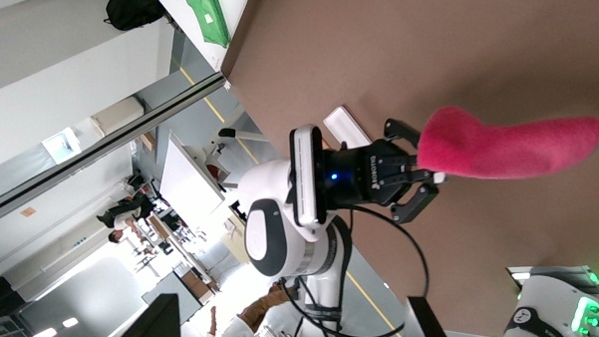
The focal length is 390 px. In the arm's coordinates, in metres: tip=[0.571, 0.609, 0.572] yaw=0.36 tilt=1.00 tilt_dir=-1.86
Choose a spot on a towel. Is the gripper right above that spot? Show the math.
Towel: at (509, 149)
Going straight down, the gripper lands: above the image
Gap right in the image: about 0.007 m
Gap up in the image: about -0.154 m
Image right, in the arm's axes = (cos(yaw), sin(yaw)) = (cos(0.36), sin(0.36)) = (0.936, 0.352)
Image up, in the arm's axes = (-sin(yaw), cos(yaw)) = (-0.352, 0.936)
Move = gap right * image right + gap up * image up = 0.007 * (0.936, 0.352) + (-0.154) * (-0.352, 0.936) = (0.061, -0.142) m
New position = tip + move = (0.571, 0.609) + (0.061, -0.142) = (0.632, 0.467) m
Length of the move = sqrt(0.061^2 + (-0.142)^2) = 0.155 m
Lined up (within 0.02 m)? 0.155 >= 0.02, so no
